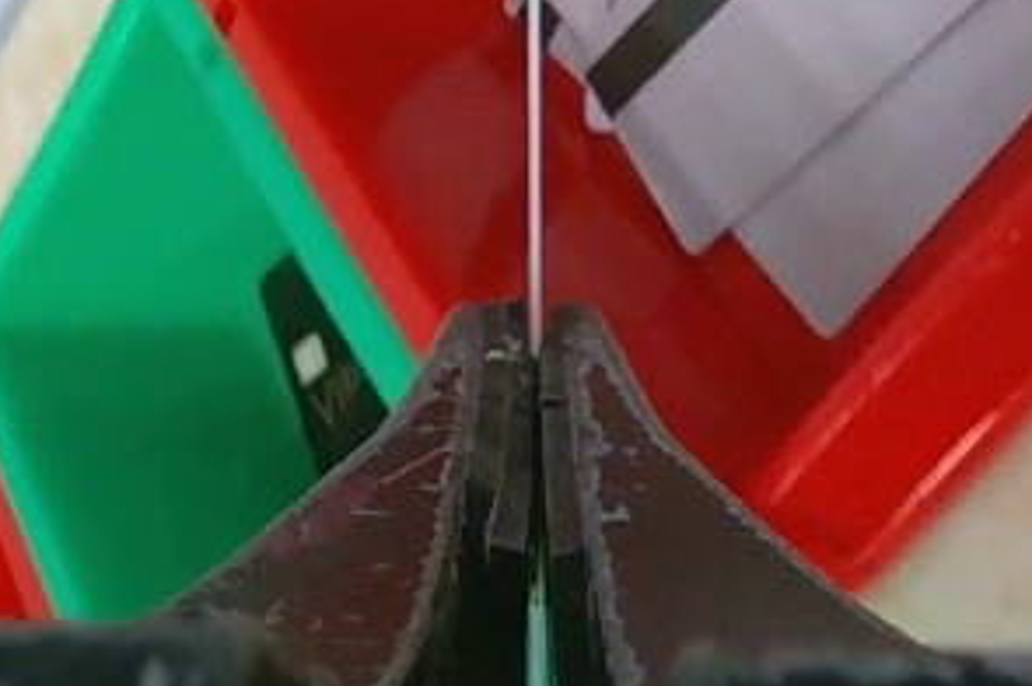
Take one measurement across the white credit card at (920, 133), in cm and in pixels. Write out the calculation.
Actual size ≈ 2.3 cm
Edges: (879, 92), (971, 184)
Apparent size = √((971 - 879)² + (184 - 92)²) = 130 px
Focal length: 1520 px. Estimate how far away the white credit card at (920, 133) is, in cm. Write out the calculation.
Distance from the camera = focal length · actual size / apparent size = 1520 · 2.3 / 130 = 26.9 cm
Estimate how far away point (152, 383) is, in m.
0.364
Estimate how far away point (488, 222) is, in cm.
27.2
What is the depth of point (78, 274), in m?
0.351
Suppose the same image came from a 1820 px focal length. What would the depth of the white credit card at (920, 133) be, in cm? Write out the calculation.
Distance from the camera = focal length · actual size / apparent size = 1820 · 2.3 / 130 = 32.2 cm
